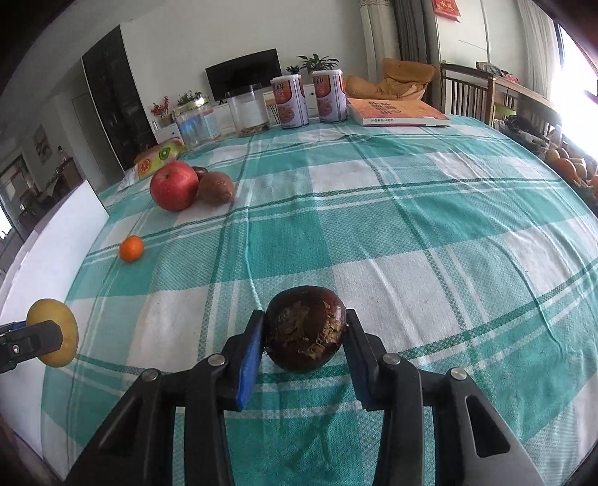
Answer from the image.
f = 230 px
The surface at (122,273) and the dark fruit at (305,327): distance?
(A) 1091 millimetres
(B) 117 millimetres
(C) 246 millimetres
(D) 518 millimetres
C
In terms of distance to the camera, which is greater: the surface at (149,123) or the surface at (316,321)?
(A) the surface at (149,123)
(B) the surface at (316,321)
A
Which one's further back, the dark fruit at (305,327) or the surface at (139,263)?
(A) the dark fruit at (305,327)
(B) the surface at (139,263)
B
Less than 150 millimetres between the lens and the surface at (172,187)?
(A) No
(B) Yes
A
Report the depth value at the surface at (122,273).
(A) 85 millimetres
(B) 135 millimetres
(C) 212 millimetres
C
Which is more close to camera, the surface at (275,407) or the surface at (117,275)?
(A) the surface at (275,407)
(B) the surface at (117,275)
A
